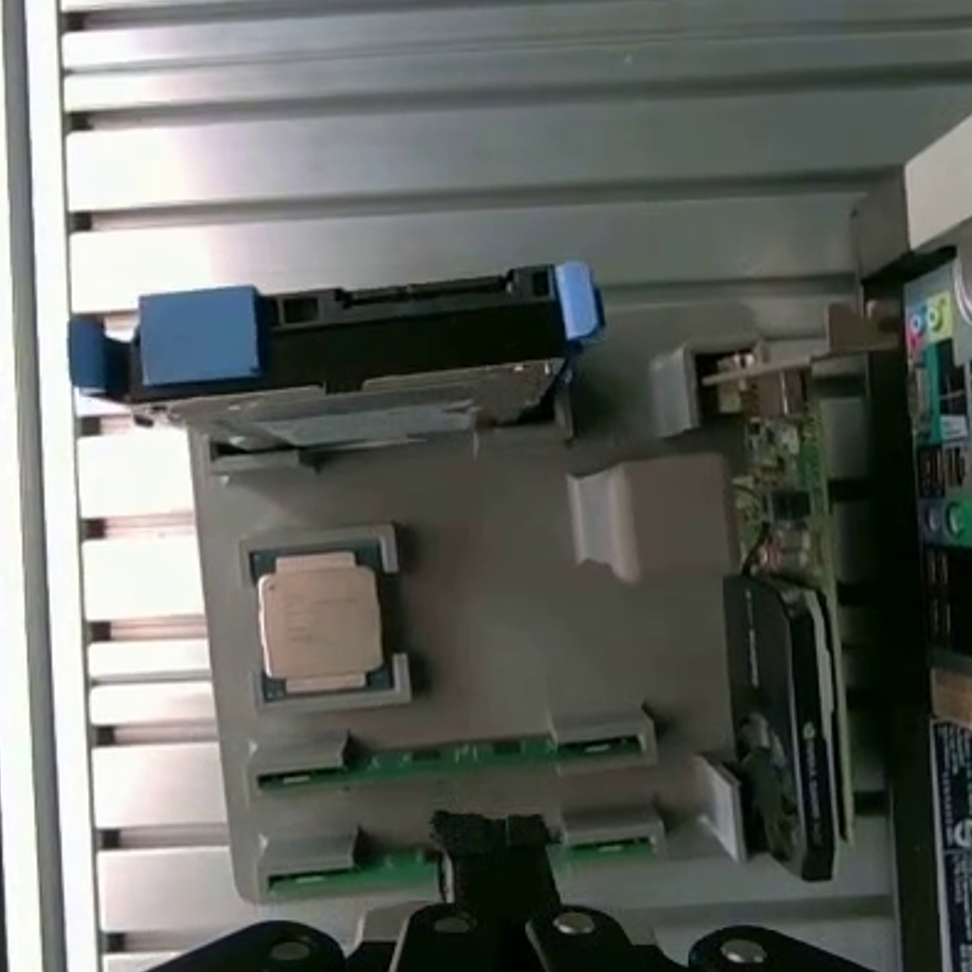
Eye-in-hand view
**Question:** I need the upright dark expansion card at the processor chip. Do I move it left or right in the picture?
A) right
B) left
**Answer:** B

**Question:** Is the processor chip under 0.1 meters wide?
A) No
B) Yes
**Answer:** B

